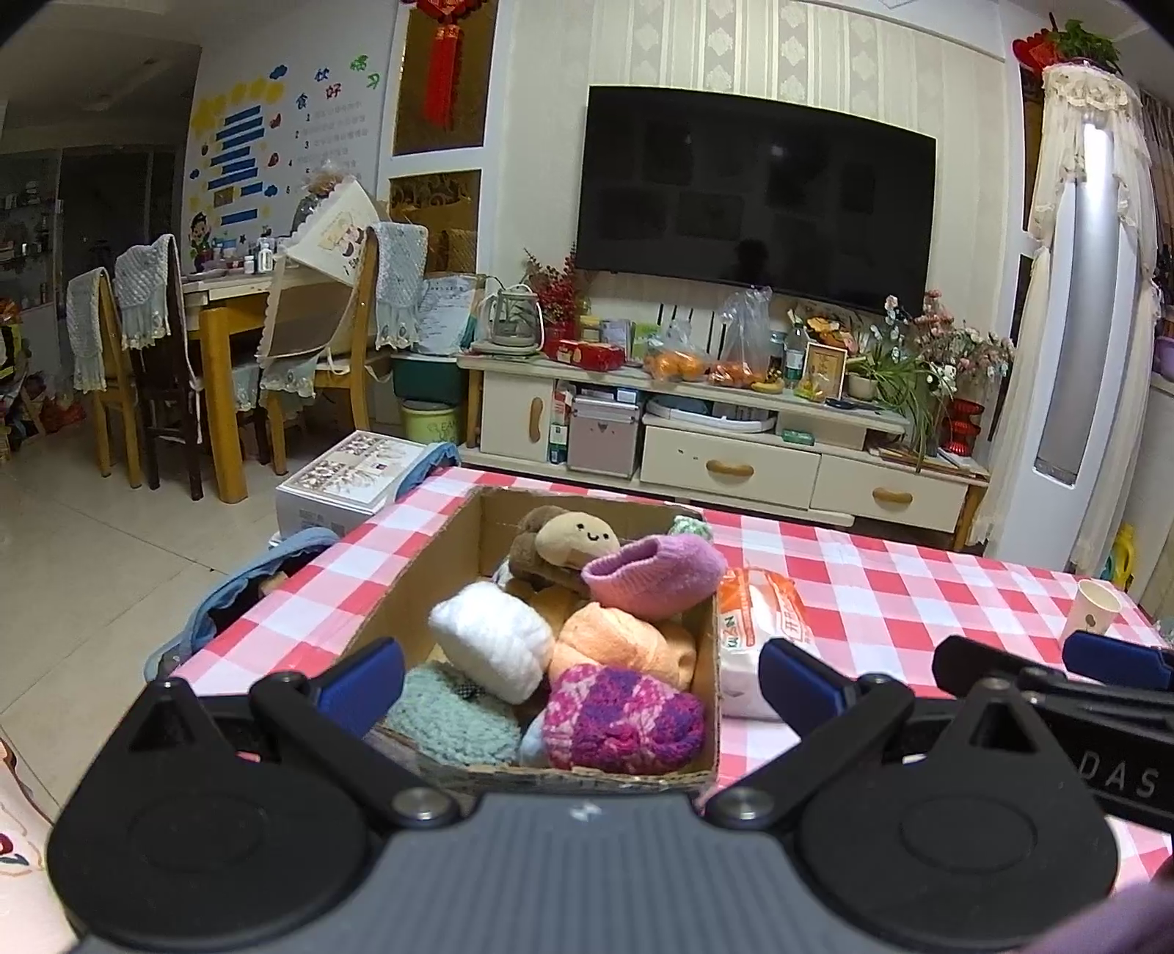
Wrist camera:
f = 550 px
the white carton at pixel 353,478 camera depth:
0.718 m
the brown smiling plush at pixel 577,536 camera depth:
0.343 m
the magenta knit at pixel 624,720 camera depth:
0.254 m
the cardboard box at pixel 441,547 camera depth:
0.405 m
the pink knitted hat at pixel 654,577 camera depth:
0.321 m
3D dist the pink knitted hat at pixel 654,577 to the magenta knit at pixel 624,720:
0.095 m
